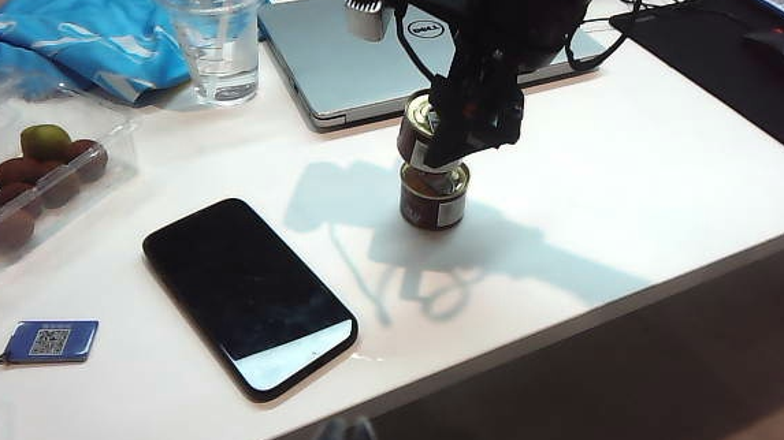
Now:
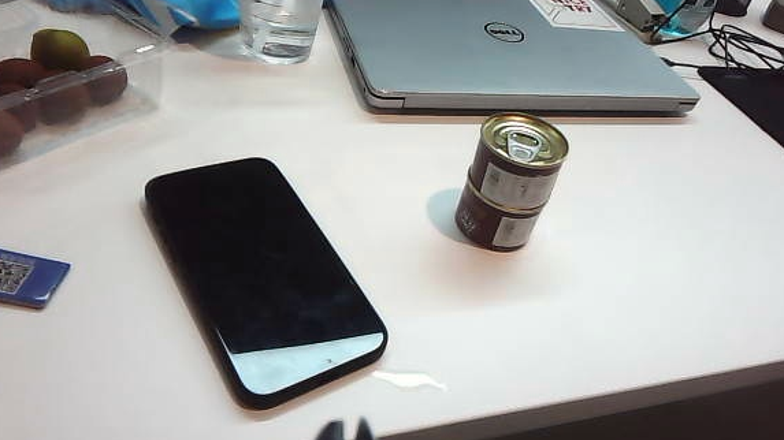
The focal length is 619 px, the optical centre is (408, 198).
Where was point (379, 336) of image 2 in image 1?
[350, 323]
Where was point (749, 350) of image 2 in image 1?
[656, 270]
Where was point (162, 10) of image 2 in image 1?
[121, 82]
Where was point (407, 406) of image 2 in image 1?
[380, 374]
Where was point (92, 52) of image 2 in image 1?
[73, 138]
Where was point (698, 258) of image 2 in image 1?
[612, 200]
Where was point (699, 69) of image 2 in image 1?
[610, 19]
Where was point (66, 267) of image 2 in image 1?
[95, 323]
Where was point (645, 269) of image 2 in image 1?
[566, 220]
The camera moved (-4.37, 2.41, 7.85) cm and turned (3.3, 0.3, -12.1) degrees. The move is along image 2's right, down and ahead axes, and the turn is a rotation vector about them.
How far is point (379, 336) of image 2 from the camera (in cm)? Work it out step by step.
Match in image 1: (350, 323)
Lens distortion: small
Corrected for the turn = (350, 323) rotated by (-3.3, -0.3, 12.1) degrees = (317, 345)
Disparity in x = 317 - 379 = -62 px
Pixels from centre = 317 - 408 = -91 px
Depth = (focal length × move right - pixels from centre × move ahead) / disparity = (619 × (-4.37) - (-91) × 7.85) / (-62) = (-2705.03 - (-714.35)) / (-62) = -1990.68 / (-62) = 32.1 cm
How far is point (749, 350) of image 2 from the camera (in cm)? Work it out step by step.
Match in image 1: (656, 270)
Lens distortion: small
Corrected for the turn = (656, 270) rotated by (-3.3, -0.3, 12.1) degrees = (630, 357)
Disparity in x = 630 - 749 = -119 px
Pixels from centre = 630 - 408 = 222 px
Depth = (focal length × move right - pixels from centre × move ahead) / disparity = (619 × (-4.37) - 222 × 7.85) / (-119) = (-2705.03 - 1742.7) / (-119) = -4447.73 / (-119) = 37.4 cm
